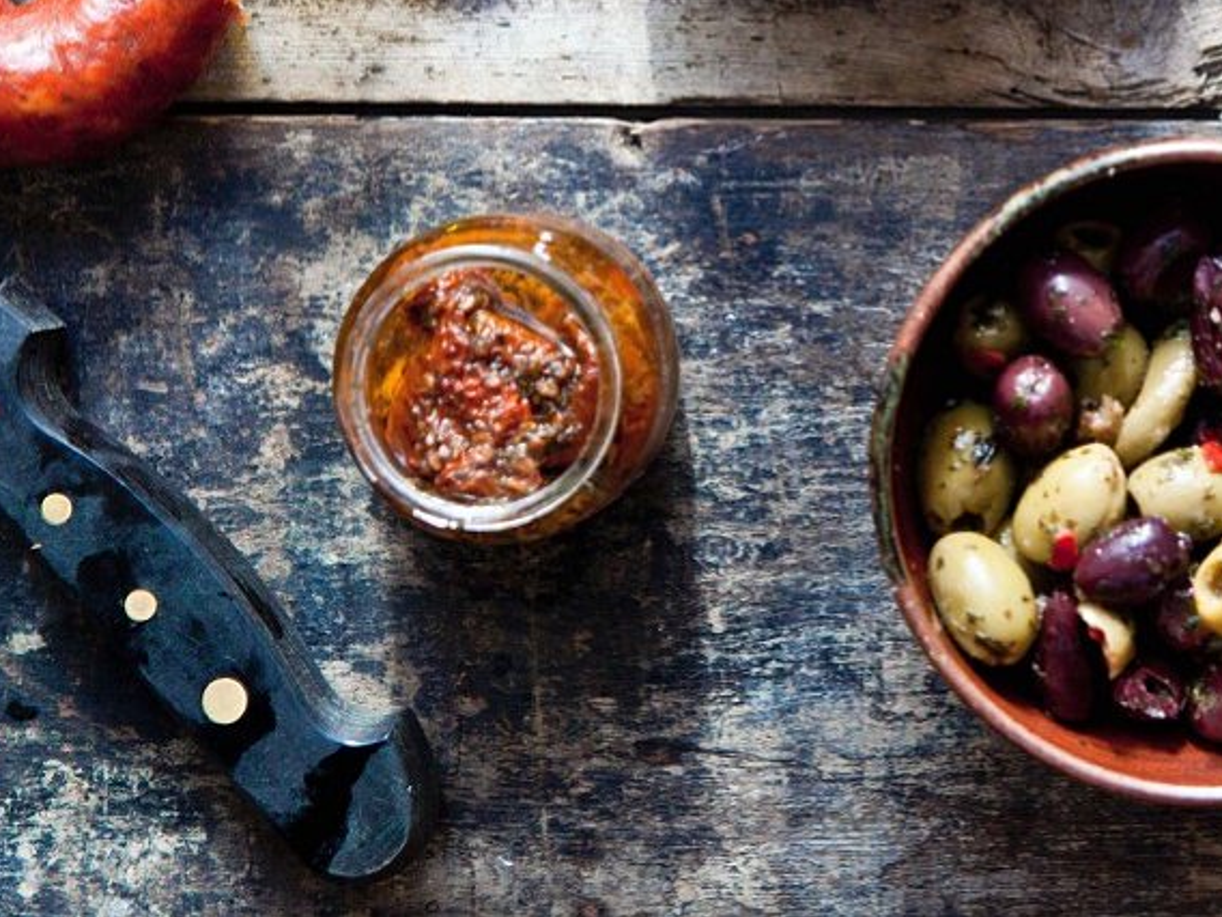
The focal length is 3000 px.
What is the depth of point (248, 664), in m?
0.656
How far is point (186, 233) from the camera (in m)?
0.685
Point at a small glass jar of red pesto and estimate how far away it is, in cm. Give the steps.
Position in the image: (506, 377)
Endpoints: (347, 444), (665, 308)
Size in pixels = √((665 - 347)² + (444 - 308)²) = 346 px
Physical size ≈ 7.2 cm
Distance from the camera = focal length × physical size / size in pixels = 3000 × 7.2 / 346 = 62.4 cm
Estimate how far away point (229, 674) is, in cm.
65.6
